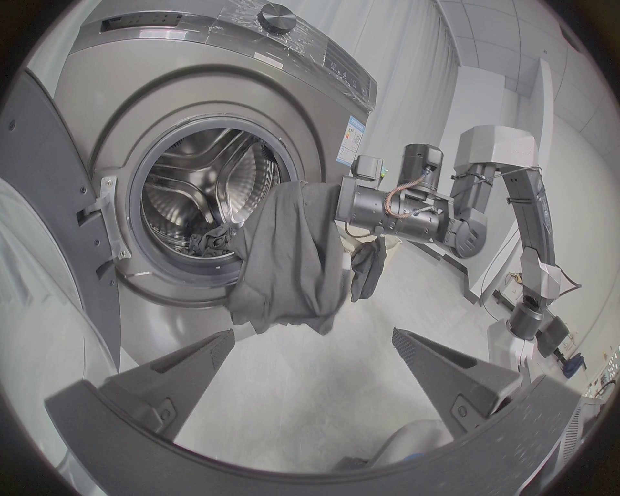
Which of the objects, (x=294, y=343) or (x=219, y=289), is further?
(x=294, y=343)

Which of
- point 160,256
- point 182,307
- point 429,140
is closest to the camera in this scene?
point 160,256

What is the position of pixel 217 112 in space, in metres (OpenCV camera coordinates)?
(-0.132, -0.194, 0.180)

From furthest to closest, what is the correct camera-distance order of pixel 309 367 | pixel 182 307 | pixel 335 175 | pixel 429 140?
pixel 429 140
pixel 309 367
pixel 335 175
pixel 182 307

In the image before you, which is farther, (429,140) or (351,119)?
(429,140)

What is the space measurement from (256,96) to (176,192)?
400 mm

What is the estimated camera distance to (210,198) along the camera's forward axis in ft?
1.61

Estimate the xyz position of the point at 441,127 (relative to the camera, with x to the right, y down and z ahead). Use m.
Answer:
(1.728, -1.574, 1.519)

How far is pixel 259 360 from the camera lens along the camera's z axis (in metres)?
0.49

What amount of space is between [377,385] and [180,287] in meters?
0.71

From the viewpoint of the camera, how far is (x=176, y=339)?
326mm

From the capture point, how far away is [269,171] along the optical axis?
1.926ft

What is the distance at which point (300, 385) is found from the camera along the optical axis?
44.9 centimetres

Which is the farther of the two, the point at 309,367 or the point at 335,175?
the point at 309,367

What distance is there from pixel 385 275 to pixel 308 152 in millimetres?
1163

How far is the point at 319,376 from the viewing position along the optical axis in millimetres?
491

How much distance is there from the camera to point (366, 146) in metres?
0.99

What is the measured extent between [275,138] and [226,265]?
30.5 cm

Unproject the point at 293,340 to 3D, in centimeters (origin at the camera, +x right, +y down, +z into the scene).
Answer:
(-6.3, 35.8, 59.0)

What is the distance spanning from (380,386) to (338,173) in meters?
0.74

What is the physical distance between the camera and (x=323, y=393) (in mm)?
440

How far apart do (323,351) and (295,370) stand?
0.14 m

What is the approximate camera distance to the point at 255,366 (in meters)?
0.47
